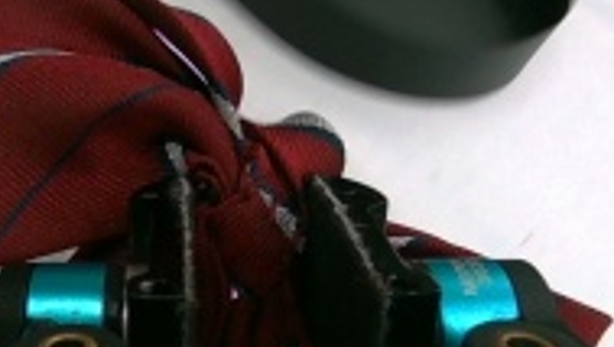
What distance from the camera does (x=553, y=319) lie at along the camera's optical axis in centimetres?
8.4

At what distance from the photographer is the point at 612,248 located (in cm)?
27.8

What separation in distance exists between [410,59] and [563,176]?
7.7 cm

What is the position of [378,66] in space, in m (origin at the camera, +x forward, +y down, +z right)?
(0.277, -0.040, 0.025)

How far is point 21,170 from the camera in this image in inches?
3.95

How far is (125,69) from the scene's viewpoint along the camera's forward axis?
0.338 feet

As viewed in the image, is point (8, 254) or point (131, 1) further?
point (131, 1)

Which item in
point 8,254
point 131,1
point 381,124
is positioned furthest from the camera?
point 381,124

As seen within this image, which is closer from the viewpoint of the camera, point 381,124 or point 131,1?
point 131,1

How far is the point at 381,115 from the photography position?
0.280 metres

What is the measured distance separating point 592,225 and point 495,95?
0.066 m

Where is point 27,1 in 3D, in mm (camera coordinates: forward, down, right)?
(111, -28, -46)

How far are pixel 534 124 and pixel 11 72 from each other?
250 mm

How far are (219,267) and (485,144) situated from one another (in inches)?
7.94

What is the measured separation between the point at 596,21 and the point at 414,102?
0.458ft

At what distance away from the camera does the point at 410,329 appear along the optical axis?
0.262 ft

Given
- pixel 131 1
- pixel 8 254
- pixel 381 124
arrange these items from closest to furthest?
pixel 8 254 → pixel 131 1 → pixel 381 124

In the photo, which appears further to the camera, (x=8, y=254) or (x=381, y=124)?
(x=381, y=124)

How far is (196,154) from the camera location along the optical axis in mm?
112

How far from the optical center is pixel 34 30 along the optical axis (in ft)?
0.366

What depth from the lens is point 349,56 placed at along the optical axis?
27.6 cm

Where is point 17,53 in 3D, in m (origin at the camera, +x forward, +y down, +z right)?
(0.102, -0.018, -0.044)

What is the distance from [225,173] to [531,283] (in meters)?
0.048
